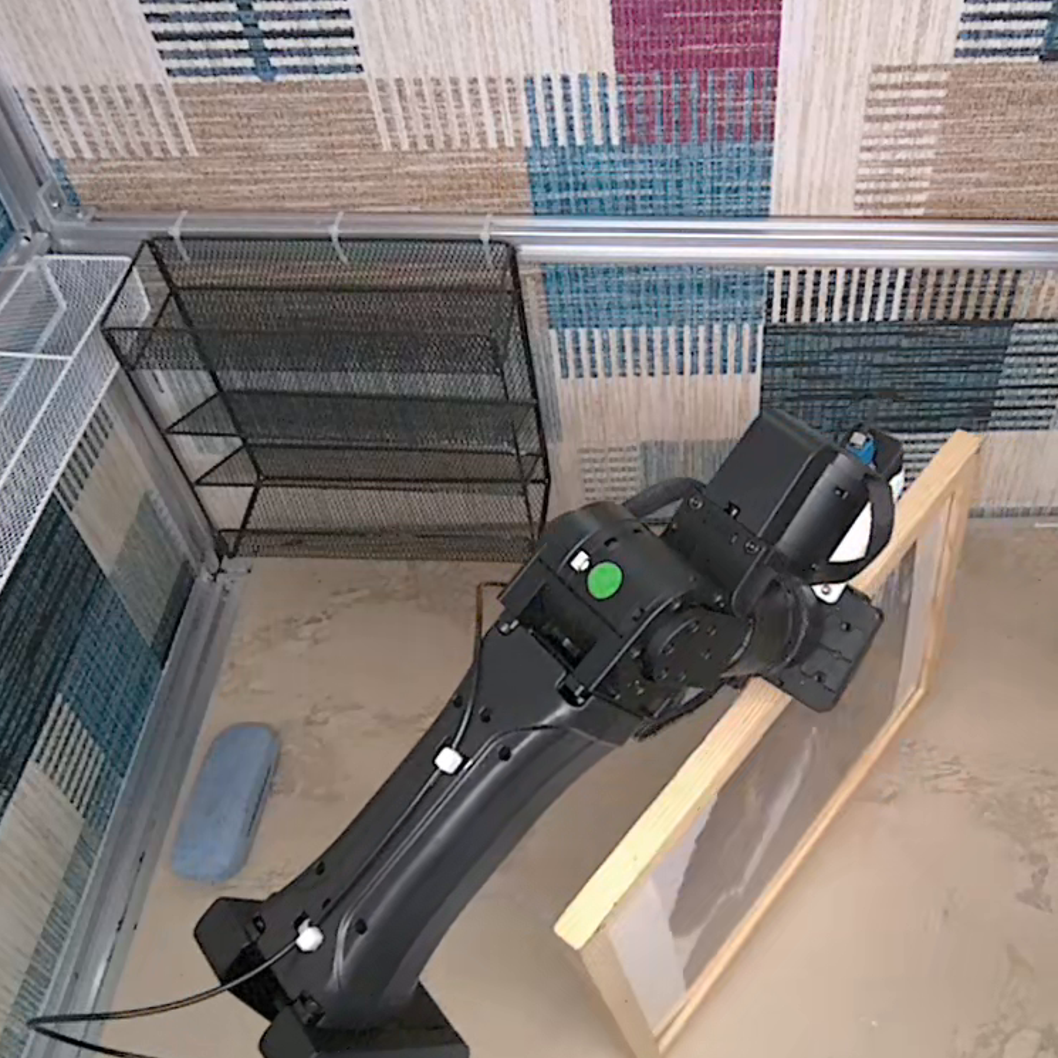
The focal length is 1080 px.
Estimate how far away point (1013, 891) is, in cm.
94.9
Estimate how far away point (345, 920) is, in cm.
44.0
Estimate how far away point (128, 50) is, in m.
0.849
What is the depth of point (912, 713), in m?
0.998
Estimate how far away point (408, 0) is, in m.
0.825
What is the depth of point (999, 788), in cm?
102.1
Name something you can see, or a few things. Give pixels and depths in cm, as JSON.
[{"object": "blue grey glasses case", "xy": [227, 797], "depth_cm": 98.3}]
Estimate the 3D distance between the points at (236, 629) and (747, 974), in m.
0.662
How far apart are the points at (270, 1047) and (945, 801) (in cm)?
70.8
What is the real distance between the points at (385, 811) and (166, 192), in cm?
75.6
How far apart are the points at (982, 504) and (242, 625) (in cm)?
84.8
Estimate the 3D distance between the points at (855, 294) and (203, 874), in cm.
81.0
